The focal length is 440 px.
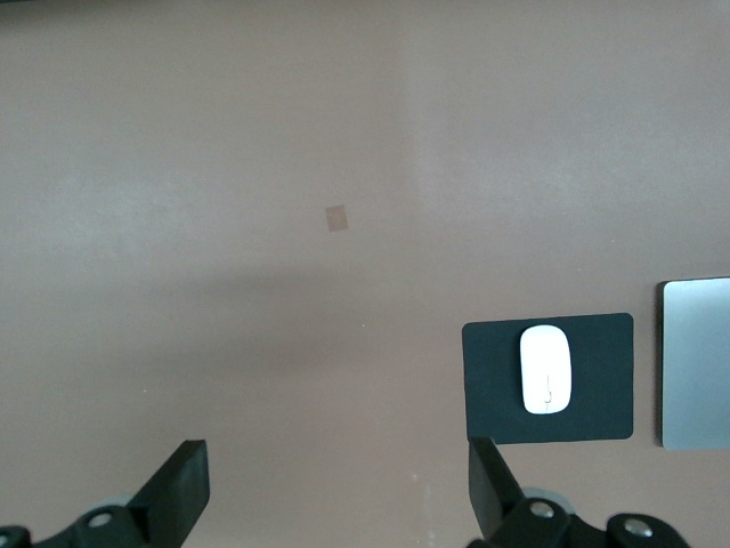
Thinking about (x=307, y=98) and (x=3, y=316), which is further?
(x=3, y=316)

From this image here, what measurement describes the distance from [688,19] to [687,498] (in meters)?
0.571

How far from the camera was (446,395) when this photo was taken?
0.562 meters

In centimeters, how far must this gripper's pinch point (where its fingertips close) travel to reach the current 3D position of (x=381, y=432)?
43.4

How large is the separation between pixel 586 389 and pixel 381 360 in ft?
0.850

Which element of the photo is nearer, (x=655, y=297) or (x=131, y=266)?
(x=655, y=297)

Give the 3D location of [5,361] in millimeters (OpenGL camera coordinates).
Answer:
(-496, -112, -598)

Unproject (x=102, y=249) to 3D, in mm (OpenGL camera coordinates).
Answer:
(-344, 38, -567)

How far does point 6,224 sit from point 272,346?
38.2 centimetres

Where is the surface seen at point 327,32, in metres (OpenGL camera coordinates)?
(-0.047, 0.287, -0.511)

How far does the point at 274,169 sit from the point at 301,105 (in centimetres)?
8.2

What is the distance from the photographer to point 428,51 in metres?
0.506

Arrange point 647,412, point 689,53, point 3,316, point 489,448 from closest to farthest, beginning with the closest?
point 489,448 → point 689,53 → point 647,412 → point 3,316

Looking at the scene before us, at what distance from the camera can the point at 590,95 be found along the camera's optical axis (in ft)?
1.646

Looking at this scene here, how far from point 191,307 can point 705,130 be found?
0.650 meters

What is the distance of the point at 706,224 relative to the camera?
51.2cm

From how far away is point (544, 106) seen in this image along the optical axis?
50.7 cm

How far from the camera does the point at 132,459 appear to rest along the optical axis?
0.606 meters

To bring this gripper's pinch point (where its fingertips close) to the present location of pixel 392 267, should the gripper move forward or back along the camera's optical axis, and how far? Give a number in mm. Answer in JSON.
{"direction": "forward", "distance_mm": 380}

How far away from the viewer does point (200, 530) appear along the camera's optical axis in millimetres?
614

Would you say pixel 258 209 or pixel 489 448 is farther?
pixel 258 209

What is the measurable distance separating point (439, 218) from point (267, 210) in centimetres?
21.1

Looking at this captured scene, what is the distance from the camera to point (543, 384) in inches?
21.01

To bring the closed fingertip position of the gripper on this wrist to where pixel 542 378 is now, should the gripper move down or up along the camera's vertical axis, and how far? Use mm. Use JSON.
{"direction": "down", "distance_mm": 58}

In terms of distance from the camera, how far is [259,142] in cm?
53.4

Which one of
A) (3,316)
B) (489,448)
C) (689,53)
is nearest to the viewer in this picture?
(489,448)

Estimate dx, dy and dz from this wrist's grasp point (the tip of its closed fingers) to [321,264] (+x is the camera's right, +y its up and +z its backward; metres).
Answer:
(-0.049, 0.080, -0.385)
